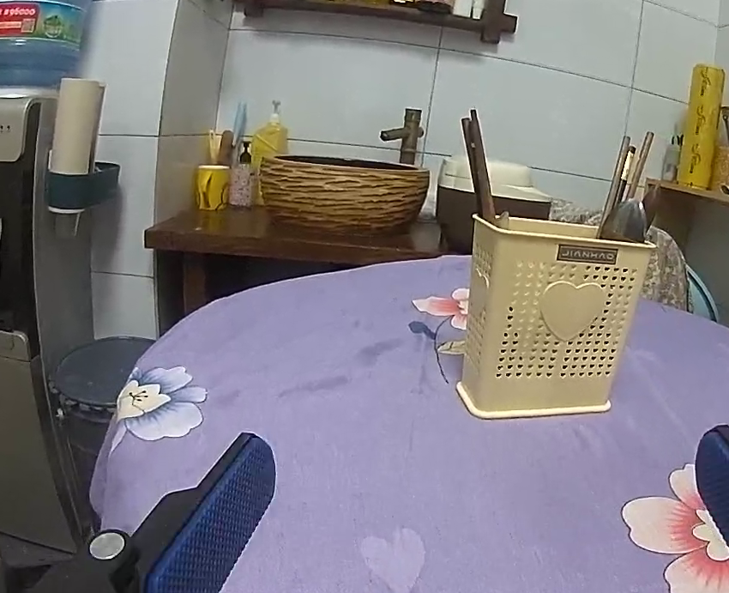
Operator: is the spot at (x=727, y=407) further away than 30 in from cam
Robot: No.
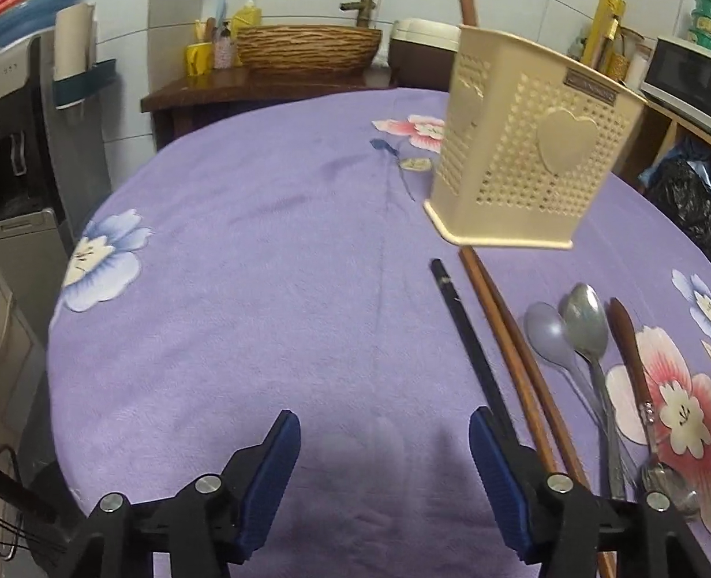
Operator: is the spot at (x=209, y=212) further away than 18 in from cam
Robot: No.
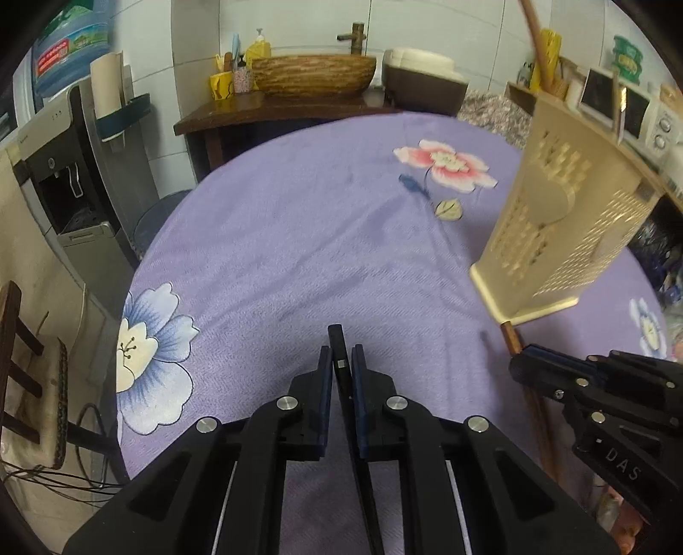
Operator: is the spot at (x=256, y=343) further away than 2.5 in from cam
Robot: Yes.
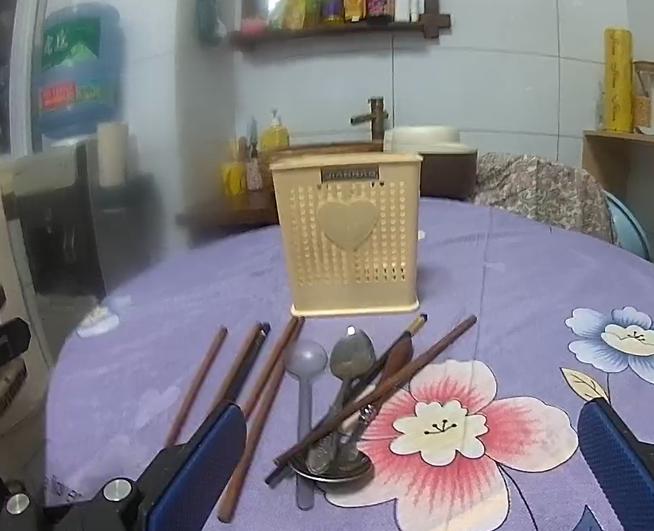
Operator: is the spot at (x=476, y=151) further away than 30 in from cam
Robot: Yes.
